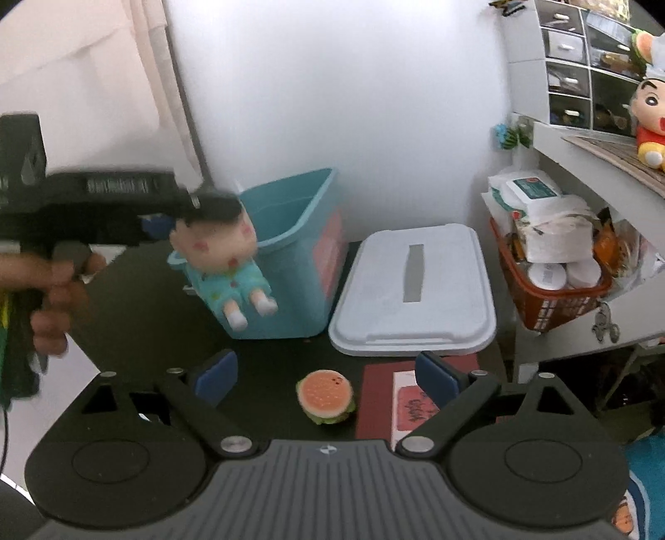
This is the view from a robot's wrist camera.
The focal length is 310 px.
> Is the gap between the camera and point column 545, row 153 smaller than 60 centimeters?
yes
> Which is the far one, point column 540, row 162 or point column 213, row 137?
point column 213, row 137
> How far is point column 213, row 137 located from point column 217, row 387?
around 62.5 centimeters
> Is it the case that point column 217, row 387 lies farther from the camera than point column 449, row 425?
yes
> Point column 378, row 343 — depth?
around 34.4 centimeters
